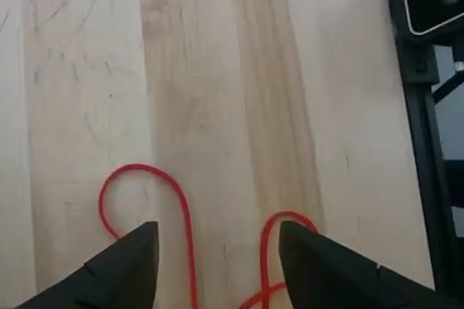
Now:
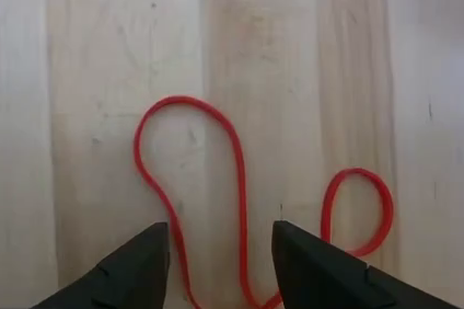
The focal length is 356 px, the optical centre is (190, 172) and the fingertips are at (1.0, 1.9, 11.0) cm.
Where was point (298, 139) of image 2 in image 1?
[235, 191]
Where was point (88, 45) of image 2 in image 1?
[61, 130]
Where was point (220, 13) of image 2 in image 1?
[164, 97]
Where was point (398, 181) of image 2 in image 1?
[326, 221]
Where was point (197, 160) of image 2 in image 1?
[150, 214]
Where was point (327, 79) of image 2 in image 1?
[256, 141]
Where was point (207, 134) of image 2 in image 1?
[158, 192]
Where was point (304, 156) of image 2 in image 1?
[241, 204]
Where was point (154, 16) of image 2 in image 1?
[112, 104]
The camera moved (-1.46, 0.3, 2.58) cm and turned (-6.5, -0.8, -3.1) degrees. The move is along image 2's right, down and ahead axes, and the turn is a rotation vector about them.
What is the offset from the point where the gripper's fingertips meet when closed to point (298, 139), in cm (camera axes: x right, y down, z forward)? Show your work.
In image 1: (235, 191)
Lens distortion: small
With the camera's turn undone = (235, 191) rotated by (6.5, 0.8, 3.1) degrees = (240, 153)
Shift in x = 240 - 298 = -58 px
Pixels from centre = 240 - 190 = 50 px
Depth = (focal length * move right - pixels from centre * move ahead) / shift = (356 * (-1.46) - 50 * 2.58) / (-58) = (-519.76 - 129) / (-58) = -648.76 / (-58) = 11.2 cm
Right of the camera = (x - centre x) * depth / focal length = (298 - 190) * 11.2 / 356 = 3.4 cm
Down from the camera = (y - centre y) * depth / focal length = (139 - 172) * 11.2 / 356 = -1.0 cm
From the fingertips = (right, down, depth) - fingertips = (3.4, -1.0, 11.2) - (1.0, 1.9, 11.0) = (2.4, -2.9, 0.2) cm
If I closed now, would that point be between the fingertips? no
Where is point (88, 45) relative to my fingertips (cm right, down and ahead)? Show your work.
In image 1: (61, 130)
Lens distortion: small
With the camera's turn undone = (61, 130) rotated by (6.5, 0.8, 3.1) degrees = (68, 82)
Shift in y = 82 - 45 = 37 px
Pixels from centre = 82 - 172 = -90 px
Depth = (focal length * move down - pixels from centre * move ahead) / shift = (356 * 0.3 - (-90) * 2.58) / 37 = (106.8 - (-232.2)) / 37 = 339 / 37 = 9.2 cm
Right of the camera = (x - centre x) * depth / focal length = (88 - 190) * 9.2 / 356 = -2.6 cm
Down from the camera = (y - centre y) * depth / focal length = (45 - 172) * 9.2 / 356 = -3.3 cm
From the fingertips = (right, down, depth) - fingertips = (-2.6, -3.3, 9.2) - (1.0, 1.9, 11.0) = (-3.6, -5.2, -1.8) cm
If I closed now, would that point be between the fingertips? no
